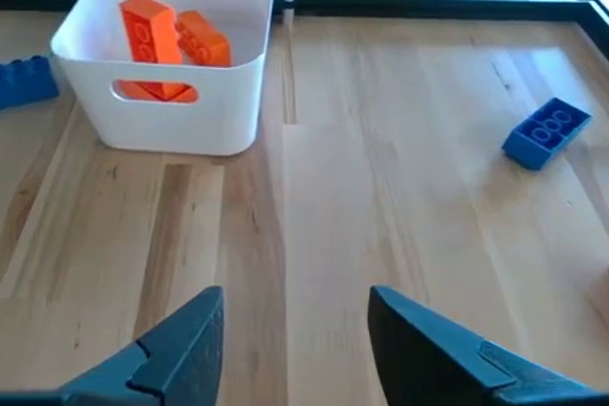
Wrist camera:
If the blue block at (543, 135) and the orange block at (205, 44) exchange spots in this image, where does the orange block at (205, 44) sit relative to the blue block at (543, 135), left or right?

right

If the image were wrongly displayed as its mirror image, which way would one look from the blue block at (543, 135) to find the orange block at (205, 44), right or left?

right

If the photo is cropped starting at the lower edge, would the orange block at (205, 44) be removed before the blue block at (543, 135)?

no

